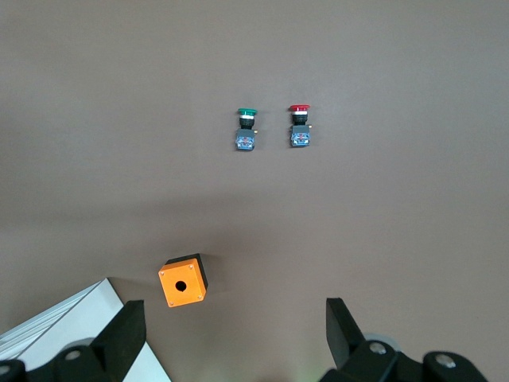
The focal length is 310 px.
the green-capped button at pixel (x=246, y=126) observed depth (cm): 60.3
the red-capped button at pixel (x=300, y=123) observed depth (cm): 60.0
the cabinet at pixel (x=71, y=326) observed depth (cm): 51.1
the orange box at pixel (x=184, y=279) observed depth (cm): 60.2
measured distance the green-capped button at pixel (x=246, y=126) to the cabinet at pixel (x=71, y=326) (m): 0.467
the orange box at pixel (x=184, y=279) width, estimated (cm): 8.2
